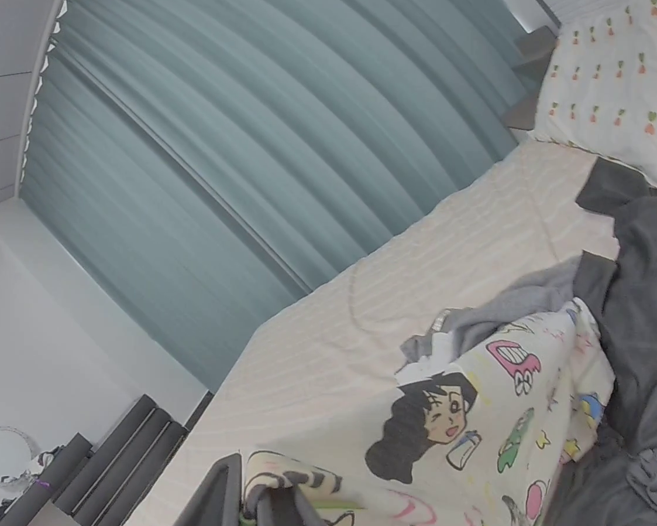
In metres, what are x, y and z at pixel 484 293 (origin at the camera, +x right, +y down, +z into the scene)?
(0.325, 0.055, 0.623)

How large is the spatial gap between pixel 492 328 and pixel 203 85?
5.416 feet

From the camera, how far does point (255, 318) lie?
202.6 centimetres

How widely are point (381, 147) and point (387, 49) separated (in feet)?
1.425

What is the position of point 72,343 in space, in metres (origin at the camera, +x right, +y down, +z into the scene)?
(-2.326, 0.714, 2.054)

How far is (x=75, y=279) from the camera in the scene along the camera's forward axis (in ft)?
6.977

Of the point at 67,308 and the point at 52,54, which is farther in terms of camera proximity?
the point at 67,308

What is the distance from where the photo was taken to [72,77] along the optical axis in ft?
4.641

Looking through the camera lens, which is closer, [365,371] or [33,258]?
[365,371]

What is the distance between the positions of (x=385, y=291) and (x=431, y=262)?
0.167 metres

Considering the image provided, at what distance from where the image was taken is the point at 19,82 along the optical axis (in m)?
1.294

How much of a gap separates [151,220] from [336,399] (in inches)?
70.93

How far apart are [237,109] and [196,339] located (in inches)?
71.27

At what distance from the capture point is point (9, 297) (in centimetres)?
176.1

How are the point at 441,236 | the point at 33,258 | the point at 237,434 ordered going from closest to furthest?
the point at 237,434
the point at 441,236
the point at 33,258

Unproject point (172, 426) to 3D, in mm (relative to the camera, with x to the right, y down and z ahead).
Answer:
(-1309, 1441, 2161)

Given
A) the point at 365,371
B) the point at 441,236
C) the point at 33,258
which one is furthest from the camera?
the point at 33,258

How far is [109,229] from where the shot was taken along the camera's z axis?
6.398 feet

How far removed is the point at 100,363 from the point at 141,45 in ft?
8.379

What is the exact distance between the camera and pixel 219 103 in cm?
142.8

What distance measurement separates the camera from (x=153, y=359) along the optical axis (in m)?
2.355

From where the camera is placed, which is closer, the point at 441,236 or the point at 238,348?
the point at 441,236

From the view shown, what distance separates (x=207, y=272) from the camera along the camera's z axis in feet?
6.362
